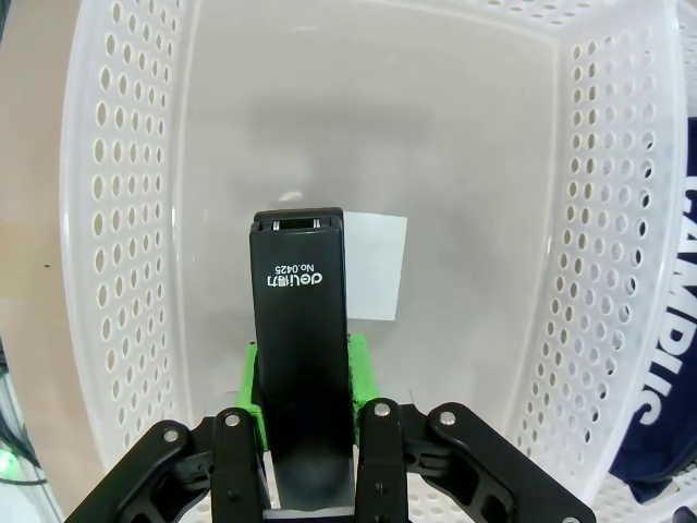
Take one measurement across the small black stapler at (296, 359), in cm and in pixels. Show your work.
Actual size ~ 2.8 cm
Opposite edges: (256, 362), (349, 357)
Apparent size = sqrt((349 - 256)**2 + (362 - 357)**2) = 93 px
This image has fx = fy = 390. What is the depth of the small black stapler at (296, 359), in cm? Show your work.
Depth = focal length * actual size / apparent size = 390 * 2.8 / 93 = 11.7 cm
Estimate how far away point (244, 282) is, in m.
0.176
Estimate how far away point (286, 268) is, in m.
0.112
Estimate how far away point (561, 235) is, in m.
0.178
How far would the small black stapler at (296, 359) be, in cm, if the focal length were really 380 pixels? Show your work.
Depth = focal length * actual size / apparent size = 380 * 2.8 / 93 = 11.4 cm
